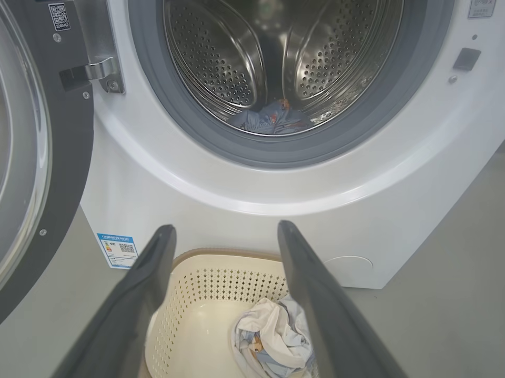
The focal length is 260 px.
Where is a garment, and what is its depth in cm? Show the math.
Position in the image: (277, 119)
Endpoints: (265, 106), (273, 134)
Span in pixels = sqrt((273 - 265)^2 + (134 - 106)^2) = 29 px
Real span: about 4.2 cm
Depth = focal length * real span / span in pixels = 260 * 4.2 / 29 = 37.7 cm
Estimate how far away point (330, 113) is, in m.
0.341
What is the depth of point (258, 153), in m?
0.357
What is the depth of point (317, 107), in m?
0.348
